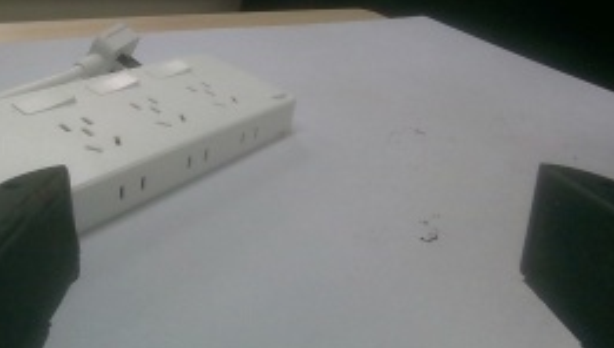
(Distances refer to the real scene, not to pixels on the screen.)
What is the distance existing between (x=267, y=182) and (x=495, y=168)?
17.0 cm

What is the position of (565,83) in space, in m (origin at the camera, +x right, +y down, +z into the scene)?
(0.279, -0.099, 0.585)

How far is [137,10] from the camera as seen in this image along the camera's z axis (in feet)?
5.252

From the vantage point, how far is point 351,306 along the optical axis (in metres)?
0.220

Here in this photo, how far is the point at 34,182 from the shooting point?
7.6 centimetres

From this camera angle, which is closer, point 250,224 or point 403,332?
point 403,332

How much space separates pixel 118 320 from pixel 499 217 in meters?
0.223

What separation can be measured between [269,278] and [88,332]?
0.253ft

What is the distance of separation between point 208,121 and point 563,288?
21.6 cm

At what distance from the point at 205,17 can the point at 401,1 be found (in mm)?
685

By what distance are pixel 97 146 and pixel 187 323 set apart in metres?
0.095

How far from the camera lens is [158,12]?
1.656 meters

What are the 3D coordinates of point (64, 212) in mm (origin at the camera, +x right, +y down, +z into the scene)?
(-38, 6, 77)

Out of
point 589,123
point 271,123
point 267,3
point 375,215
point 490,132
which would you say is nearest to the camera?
point 375,215

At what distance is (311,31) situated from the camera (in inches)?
21.51

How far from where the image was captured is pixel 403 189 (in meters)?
0.313

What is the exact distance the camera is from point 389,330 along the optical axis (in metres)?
0.213

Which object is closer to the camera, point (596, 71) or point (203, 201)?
point (203, 201)

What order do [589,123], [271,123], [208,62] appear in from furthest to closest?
[589,123], [208,62], [271,123]

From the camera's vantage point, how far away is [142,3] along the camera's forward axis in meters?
1.598

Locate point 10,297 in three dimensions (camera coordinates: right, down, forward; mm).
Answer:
(-38, 16, 62)

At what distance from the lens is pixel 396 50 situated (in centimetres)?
55.4
